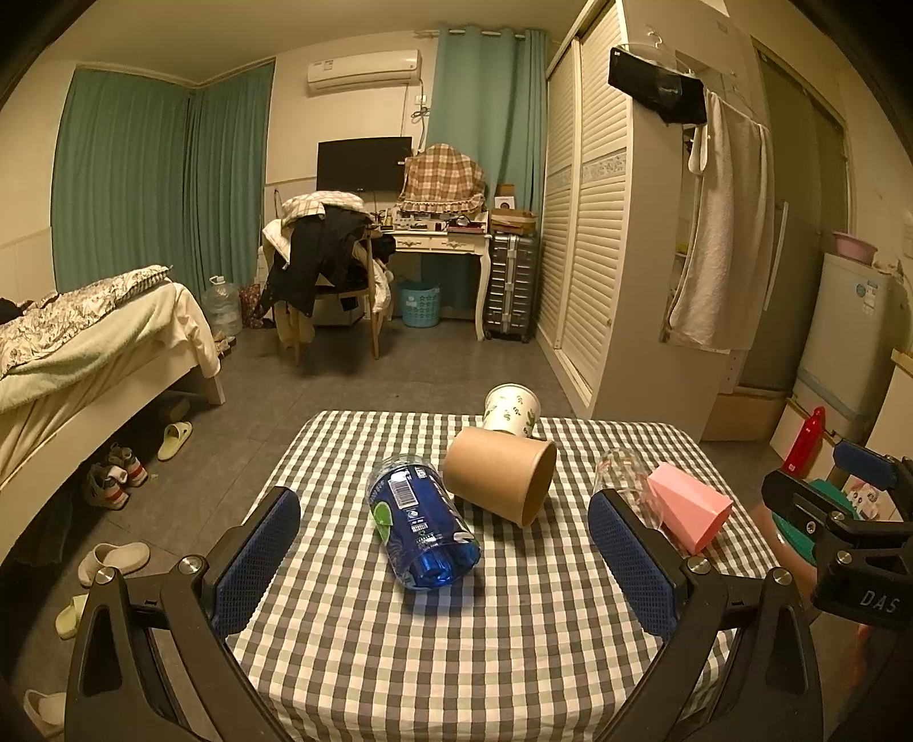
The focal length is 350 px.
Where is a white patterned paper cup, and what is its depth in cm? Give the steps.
Pixel: (511, 410)
Edge pixels: (484, 403), (540, 414)
Span in the image = sqrt((540 - 484)^2 + (414 - 403)^2) = 57 px
True span: about 7.0 cm
Distance = focal length * true span / span in the image = 350 * 7.0 / 57 = 43.0 cm
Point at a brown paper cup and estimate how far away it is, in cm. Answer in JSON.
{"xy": [501, 474], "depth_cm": 29.4}
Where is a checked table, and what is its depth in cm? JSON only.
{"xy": [457, 645], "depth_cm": 20.9}
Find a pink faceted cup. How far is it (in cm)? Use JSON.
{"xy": [688, 507], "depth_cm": 26.7}
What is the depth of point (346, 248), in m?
1.36
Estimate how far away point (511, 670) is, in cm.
18.9
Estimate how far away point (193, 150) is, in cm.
210.0
